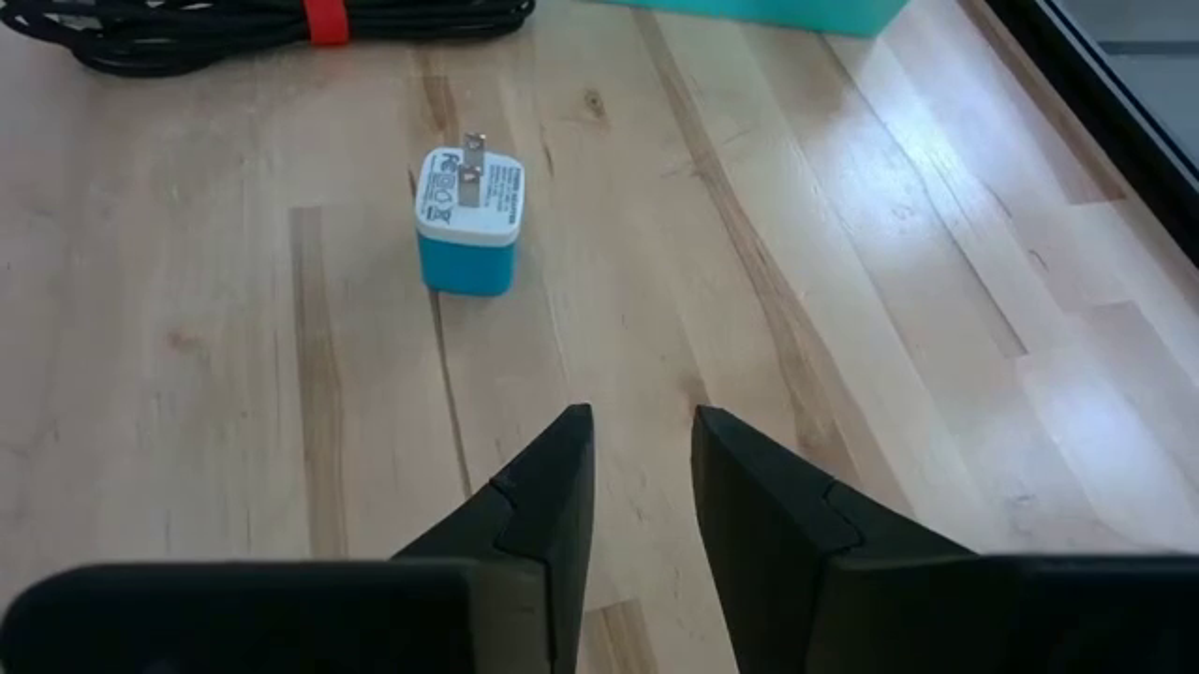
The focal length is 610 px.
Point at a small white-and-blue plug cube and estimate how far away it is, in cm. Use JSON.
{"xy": [469, 221], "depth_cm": 18.5}
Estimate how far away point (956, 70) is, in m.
0.336
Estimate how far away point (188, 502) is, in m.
0.169
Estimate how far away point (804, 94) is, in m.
0.302
